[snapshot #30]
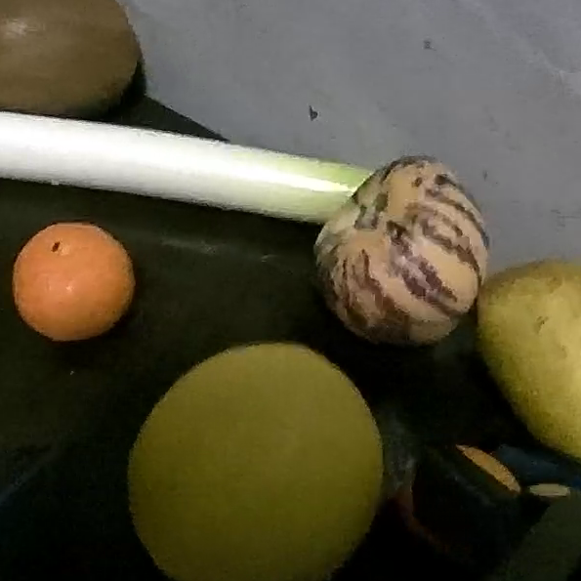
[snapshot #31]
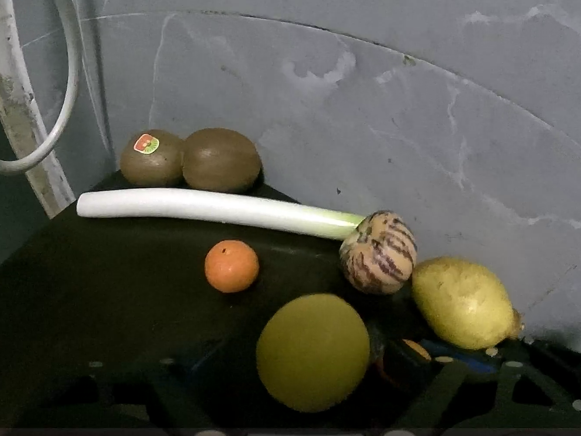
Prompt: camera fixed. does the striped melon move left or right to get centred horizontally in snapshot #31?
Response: left

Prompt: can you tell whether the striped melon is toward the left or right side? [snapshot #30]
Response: right

